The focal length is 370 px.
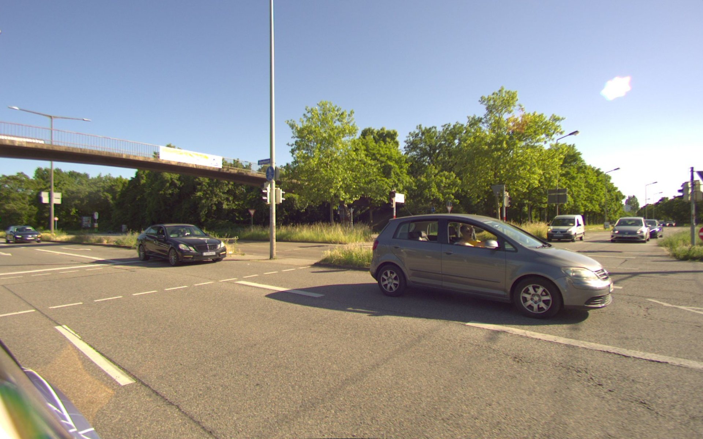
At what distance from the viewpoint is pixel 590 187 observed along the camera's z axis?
201ft

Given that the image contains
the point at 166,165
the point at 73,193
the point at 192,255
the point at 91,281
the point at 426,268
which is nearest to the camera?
the point at 426,268

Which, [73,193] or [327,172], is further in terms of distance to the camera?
[73,193]

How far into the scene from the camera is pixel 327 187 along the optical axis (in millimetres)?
31368

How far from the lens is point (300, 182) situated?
3039cm

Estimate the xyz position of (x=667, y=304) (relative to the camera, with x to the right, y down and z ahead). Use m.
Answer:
(5.59, 1.47, 6.35)

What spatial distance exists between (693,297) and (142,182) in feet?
243

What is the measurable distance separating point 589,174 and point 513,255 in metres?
68.4

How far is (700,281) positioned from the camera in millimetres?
8471

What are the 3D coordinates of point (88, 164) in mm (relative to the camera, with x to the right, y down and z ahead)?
(-17066, -3461, 24176)

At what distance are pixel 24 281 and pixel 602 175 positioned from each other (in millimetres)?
89582

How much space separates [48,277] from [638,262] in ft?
61.6

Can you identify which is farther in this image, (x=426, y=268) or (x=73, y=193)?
(x=73, y=193)

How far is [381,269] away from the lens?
23.9 ft

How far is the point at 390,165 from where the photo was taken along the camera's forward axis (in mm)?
40051

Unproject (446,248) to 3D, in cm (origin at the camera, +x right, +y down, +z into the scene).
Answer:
(174, 51, 634)

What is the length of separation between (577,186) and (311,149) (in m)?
40.4

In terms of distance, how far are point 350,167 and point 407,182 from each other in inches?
648

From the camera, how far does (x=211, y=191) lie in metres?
51.8

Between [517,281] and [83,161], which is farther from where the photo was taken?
[83,161]

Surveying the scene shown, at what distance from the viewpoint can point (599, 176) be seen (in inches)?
2966

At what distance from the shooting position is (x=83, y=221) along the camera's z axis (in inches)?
3059

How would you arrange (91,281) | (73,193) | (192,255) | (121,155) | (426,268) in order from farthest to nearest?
(73,193) > (121,155) > (192,255) > (91,281) > (426,268)
